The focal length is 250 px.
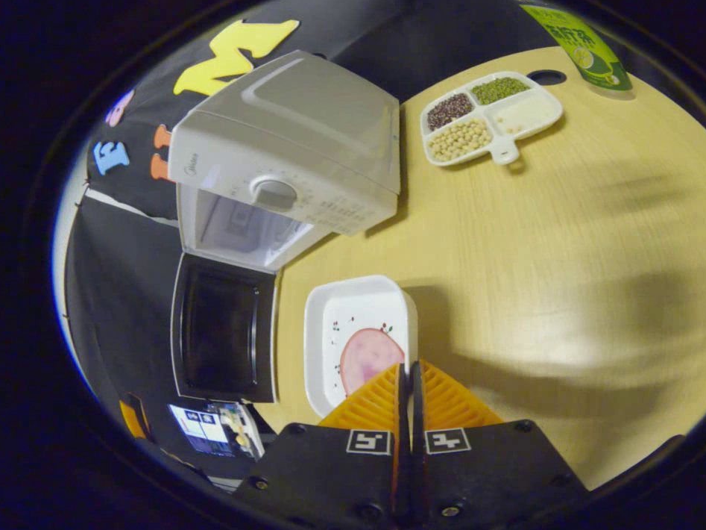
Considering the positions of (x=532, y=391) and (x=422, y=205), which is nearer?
(x=532, y=391)

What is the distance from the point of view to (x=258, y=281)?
0.526 meters

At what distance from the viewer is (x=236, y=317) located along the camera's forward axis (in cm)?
48.8

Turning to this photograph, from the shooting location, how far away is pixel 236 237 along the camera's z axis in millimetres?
476

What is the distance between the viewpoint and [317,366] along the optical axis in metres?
0.229

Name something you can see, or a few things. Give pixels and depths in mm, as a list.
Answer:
- table (555, 243): 114 mm
- white plate (355, 315): 213 mm
- pink food slice (368, 354): 181 mm
- microwave (294, 161): 170 mm

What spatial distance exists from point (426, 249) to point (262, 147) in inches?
6.91

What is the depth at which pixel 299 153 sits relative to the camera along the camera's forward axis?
0.172m

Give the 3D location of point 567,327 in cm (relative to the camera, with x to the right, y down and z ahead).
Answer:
(12.8, 4.3, 9.5)

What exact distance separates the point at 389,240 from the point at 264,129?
18.3cm

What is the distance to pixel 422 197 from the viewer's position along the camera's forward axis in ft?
0.765

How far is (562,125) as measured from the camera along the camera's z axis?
0.355ft

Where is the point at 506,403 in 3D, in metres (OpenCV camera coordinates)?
(0.099, 0.110, 0.111)

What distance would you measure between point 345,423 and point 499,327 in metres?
0.123

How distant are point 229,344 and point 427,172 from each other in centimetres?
53.3

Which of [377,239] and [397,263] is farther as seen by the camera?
[377,239]

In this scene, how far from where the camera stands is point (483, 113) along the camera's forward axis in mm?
167

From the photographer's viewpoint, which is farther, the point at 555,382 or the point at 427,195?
the point at 427,195
